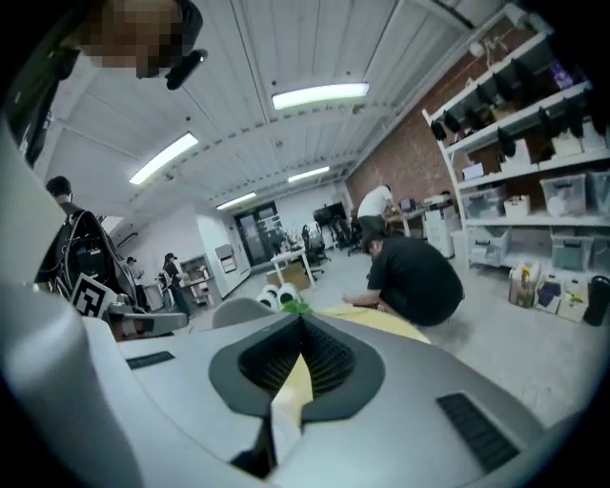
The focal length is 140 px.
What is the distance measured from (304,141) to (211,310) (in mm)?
4450

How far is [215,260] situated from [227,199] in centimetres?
190.1

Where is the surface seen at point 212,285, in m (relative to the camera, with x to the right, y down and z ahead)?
(-2.298, 1.101, 3.193)

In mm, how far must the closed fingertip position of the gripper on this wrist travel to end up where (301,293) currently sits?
2620

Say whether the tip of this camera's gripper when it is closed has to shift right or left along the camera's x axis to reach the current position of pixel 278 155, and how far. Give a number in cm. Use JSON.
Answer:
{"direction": "left", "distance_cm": 57.6}

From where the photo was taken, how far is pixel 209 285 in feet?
10.211

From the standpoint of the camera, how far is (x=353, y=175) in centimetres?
487.8

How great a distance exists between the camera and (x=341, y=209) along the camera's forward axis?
5149 mm

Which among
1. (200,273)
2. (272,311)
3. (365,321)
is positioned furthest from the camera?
(200,273)

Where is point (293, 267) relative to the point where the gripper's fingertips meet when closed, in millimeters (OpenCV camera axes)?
(-181, 421, 2530)

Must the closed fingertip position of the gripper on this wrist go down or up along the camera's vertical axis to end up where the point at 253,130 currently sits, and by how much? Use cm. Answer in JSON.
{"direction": "up", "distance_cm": 192.9}

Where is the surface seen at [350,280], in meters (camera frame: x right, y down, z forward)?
(0.840, 0.694, 2.447)

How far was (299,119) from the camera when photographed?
2.016m

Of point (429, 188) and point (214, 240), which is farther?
point (214, 240)

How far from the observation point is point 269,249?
507.3 centimetres

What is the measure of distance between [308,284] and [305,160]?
3.332 metres

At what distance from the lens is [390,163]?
2.895 m

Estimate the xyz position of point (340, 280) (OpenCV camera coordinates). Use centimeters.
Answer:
(70.4, 72.9, 259.5)

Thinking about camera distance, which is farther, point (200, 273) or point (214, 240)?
point (214, 240)

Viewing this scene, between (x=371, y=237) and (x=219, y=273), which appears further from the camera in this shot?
(x=219, y=273)

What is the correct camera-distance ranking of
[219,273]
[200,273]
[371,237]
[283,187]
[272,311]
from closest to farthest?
[272,311], [371,237], [200,273], [219,273], [283,187]

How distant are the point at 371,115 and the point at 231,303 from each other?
3.598 meters

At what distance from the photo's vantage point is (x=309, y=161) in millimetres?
3911

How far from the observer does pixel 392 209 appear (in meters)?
2.816

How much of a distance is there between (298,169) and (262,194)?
151.2 cm

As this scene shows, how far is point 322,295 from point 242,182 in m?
3.674

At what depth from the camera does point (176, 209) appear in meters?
3.213
